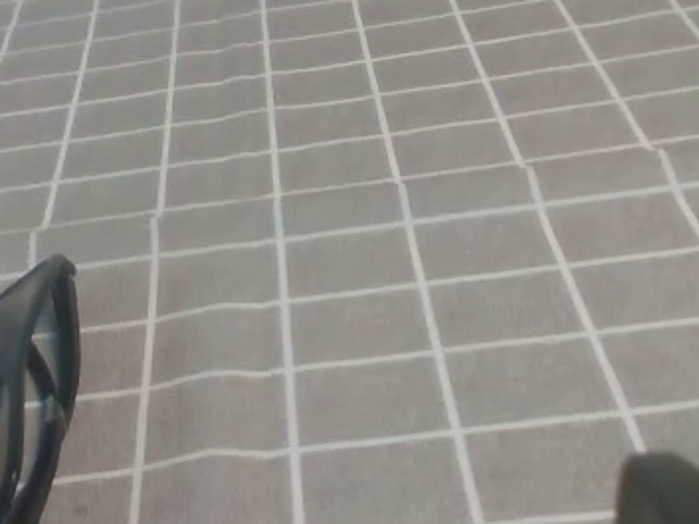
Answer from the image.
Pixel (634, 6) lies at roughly 64.9cm from the camera.
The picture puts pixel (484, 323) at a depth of 43.0cm.
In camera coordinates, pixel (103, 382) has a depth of 42.2cm.
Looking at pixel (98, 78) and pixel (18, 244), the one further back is pixel (98, 78).
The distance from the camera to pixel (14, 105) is 63.9cm.
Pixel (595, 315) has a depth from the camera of 42.7cm.
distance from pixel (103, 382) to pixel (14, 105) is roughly 26.8cm
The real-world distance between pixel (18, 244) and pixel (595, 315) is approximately 24.4cm.
